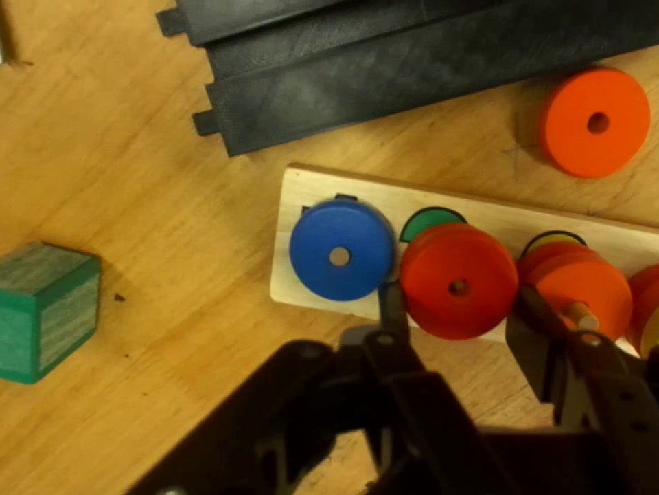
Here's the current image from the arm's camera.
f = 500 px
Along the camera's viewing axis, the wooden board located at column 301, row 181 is 7.4 inches out.
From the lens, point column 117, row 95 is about 7.5 inches away.
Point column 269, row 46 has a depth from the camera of 6.9 inches.
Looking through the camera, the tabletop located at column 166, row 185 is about 7.9 inches away.
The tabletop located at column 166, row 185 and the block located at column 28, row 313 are 2.5 inches apart.
